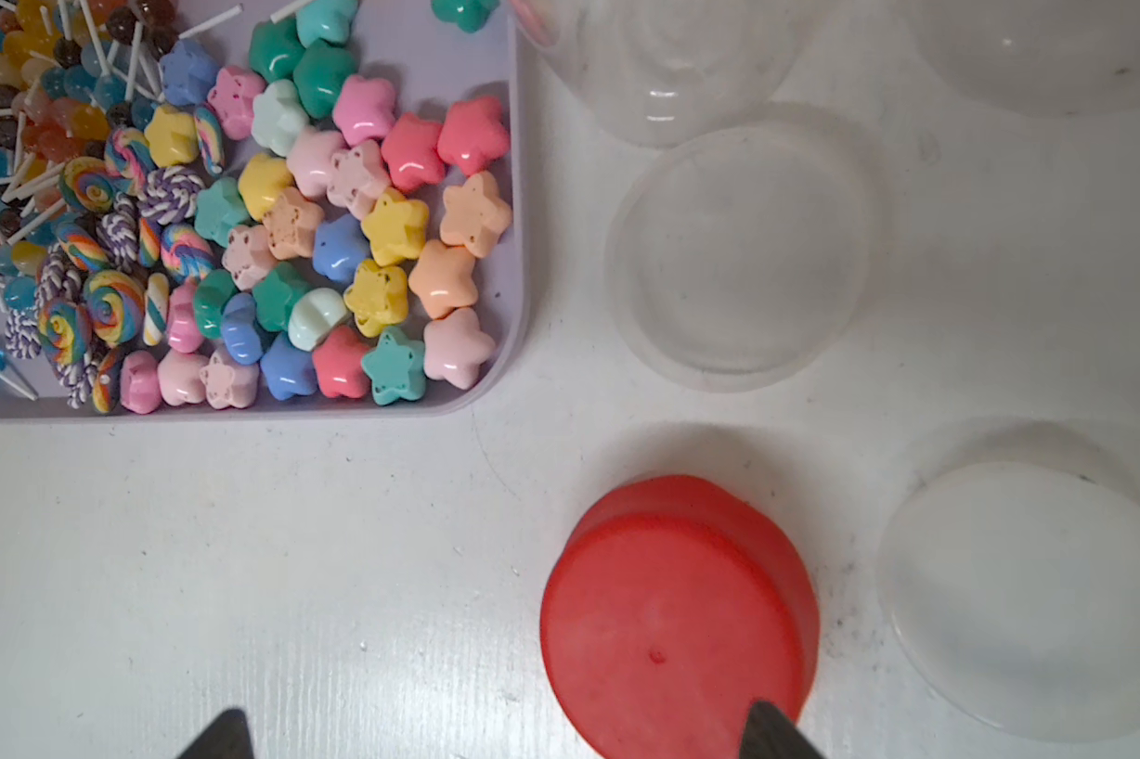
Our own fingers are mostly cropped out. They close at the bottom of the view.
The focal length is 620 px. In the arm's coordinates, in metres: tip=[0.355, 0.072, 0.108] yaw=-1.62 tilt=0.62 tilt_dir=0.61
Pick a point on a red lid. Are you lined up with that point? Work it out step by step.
Red lid: pixel (680, 610)
Spot straight below the gripper: (596, 609)
Error right in the picture: about 0.021 m
Error up in the picture: about 0.003 m
Picture right, in the arm's axes = (cos(yaw), sin(yaw)) = (cos(-1.62), sin(-1.62)) = (-0.049, -0.999)
Picture up, in the arm's axes = (-sin(yaw), cos(yaw)) = (0.999, -0.049)
Move = error right * picture right + error up * picture up = 0.021 * (-0.049, -0.999) + 0.003 * (0.999, -0.049) = (0.002, -0.021) m
Goal = tip + move = (0.355, 0.072) + (0.002, -0.021) = (0.357, 0.051) m
Length of the move = sqrt(0.002^2 + (-0.021)^2) = 0.021 m
Lined up (within 0.02 m)? 0.021 >= 0.02, so no
